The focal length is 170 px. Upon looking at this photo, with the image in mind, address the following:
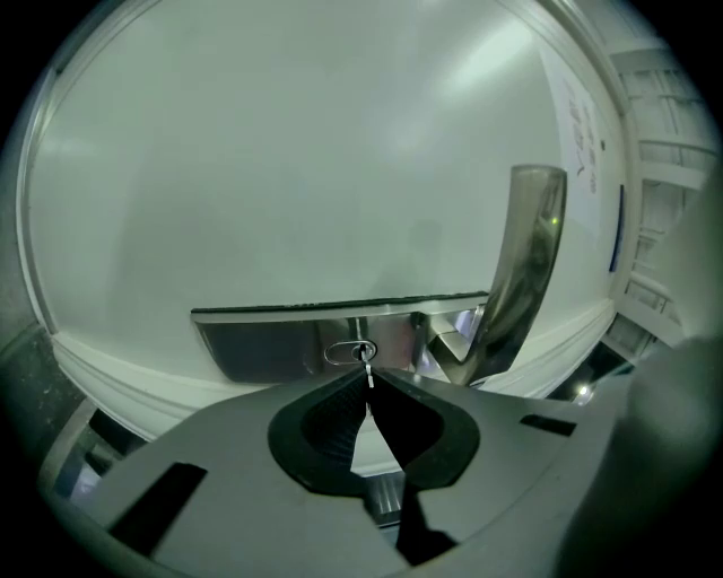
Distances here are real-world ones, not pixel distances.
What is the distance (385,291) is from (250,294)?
9.2 centimetres

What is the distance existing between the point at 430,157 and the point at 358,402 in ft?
0.526

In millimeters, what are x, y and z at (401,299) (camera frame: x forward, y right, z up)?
(120, 27, -8)

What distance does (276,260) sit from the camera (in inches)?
3.81

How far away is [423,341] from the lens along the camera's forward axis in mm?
133

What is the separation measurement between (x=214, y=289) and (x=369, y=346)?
0.401ft

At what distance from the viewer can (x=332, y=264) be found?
0.104 meters

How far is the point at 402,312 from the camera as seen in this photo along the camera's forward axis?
116mm

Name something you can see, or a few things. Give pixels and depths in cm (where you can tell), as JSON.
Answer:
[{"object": "small silver key", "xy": [367, 367]}, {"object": "lever handle", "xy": [526, 265]}, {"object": "wire ring", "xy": [342, 352]}, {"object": "steel lock plate", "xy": [271, 338], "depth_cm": 10.8}]

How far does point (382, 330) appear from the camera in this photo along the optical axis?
0.389ft

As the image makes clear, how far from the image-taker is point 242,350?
11.0 cm

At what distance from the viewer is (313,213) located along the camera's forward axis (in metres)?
0.091

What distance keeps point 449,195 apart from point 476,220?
30 millimetres

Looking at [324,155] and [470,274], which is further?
[470,274]

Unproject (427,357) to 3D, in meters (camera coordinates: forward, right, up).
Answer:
(0.137, 0.056, -0.060)

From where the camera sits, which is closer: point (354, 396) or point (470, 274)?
point (354, 396)

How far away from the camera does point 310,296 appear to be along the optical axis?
10.9 centimetres
